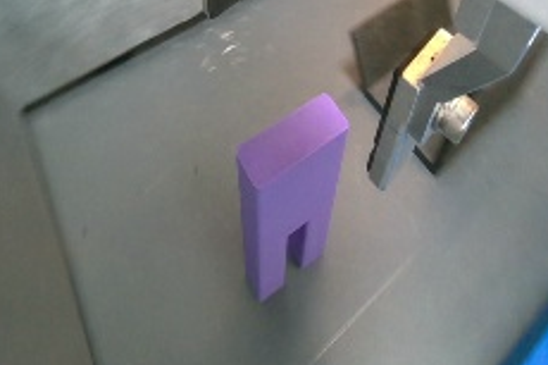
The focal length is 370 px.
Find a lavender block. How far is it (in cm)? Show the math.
Pixel: (294, 192)
Edge pixels: (260, 299), (300, 108)
Size in pixels = √((300 − 260)² + (299 − 108)²) = 195 px
Real size ≈ 10.3 cm
Distance = focal length × real size ÷ size in pixels = 370 × 10.3 ÷ 195 = 19.5 cm
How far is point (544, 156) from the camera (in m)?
0.297
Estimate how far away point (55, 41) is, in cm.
31.2
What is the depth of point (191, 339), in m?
0.228
